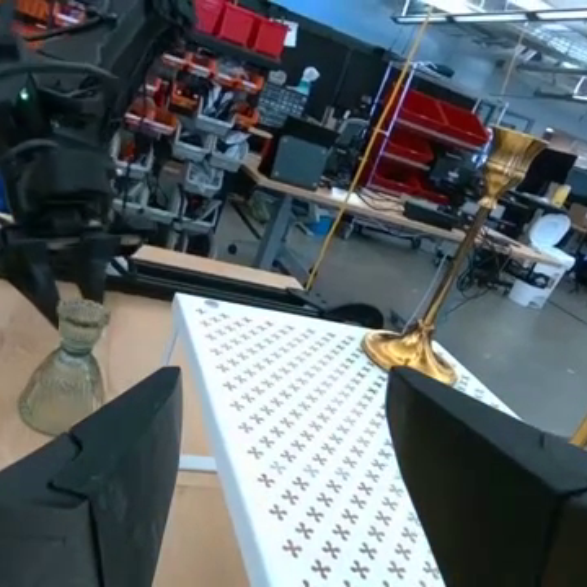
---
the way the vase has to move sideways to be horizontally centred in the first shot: right.
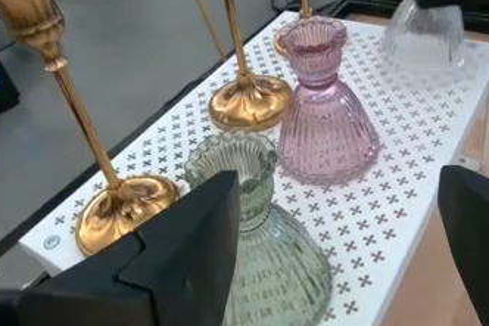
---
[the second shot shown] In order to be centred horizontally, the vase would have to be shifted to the left.
